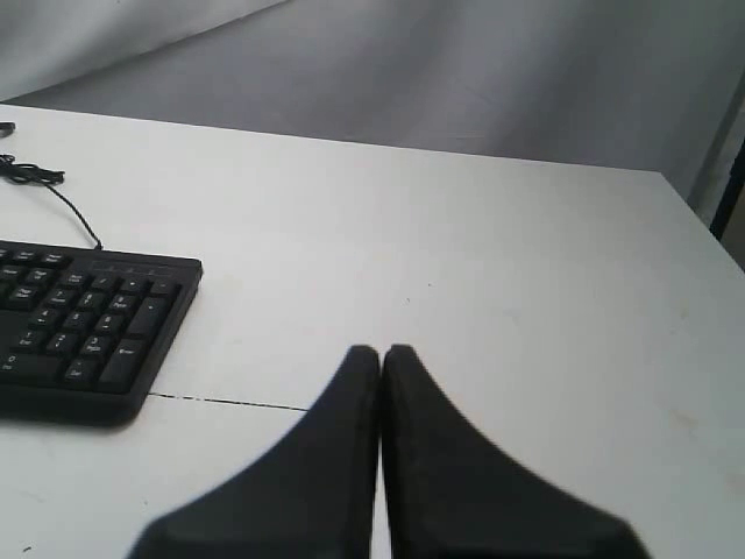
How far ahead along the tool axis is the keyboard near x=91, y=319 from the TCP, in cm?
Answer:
22.2 cm in the pointing direction.
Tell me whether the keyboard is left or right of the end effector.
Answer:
Left for the keyboard.
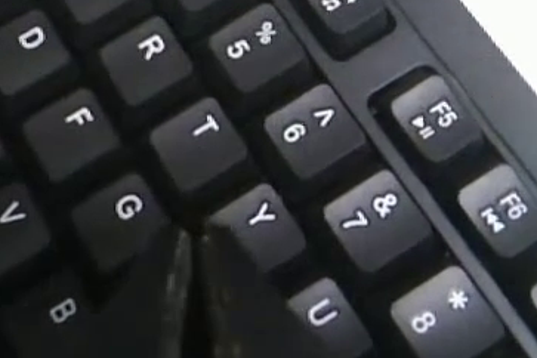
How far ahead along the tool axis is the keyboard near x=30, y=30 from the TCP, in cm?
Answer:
3.7 cm in the pointing direction.
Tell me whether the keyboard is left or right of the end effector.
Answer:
Left for the keyboard.
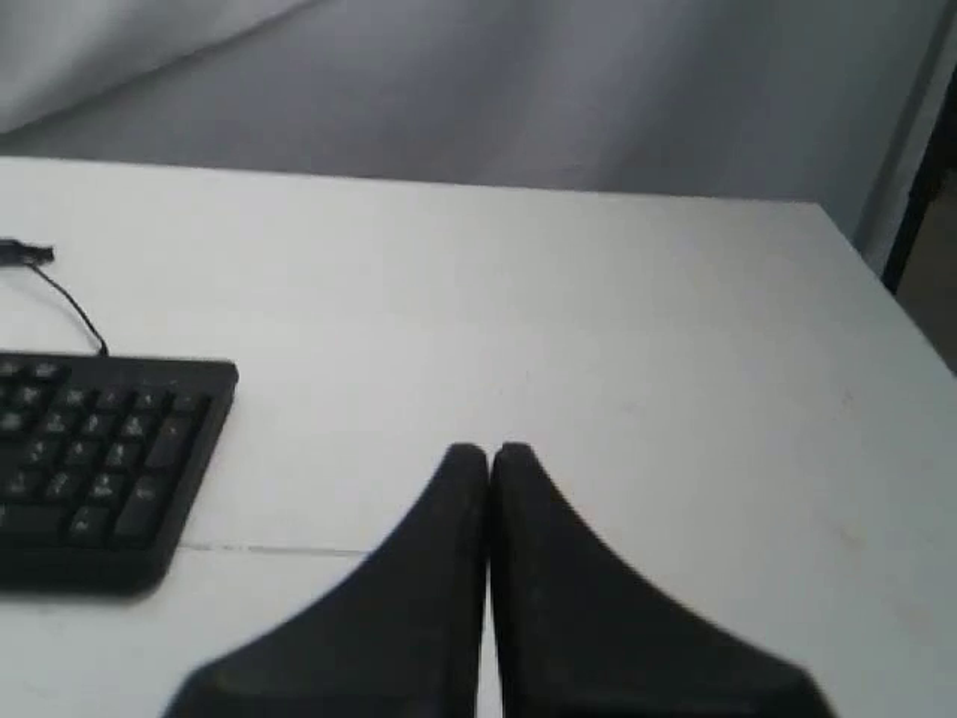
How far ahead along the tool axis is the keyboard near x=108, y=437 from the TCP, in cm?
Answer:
23.2 cm in the pointing direction.
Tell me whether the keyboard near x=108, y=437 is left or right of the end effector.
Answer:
Left for the keyboard near x=108, y=437.
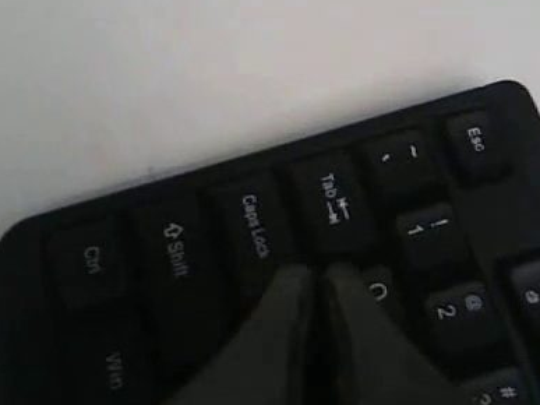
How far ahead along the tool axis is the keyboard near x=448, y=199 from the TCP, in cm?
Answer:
4.9 cm in the pointing direction.
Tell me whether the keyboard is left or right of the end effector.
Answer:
Right for the keyboard.
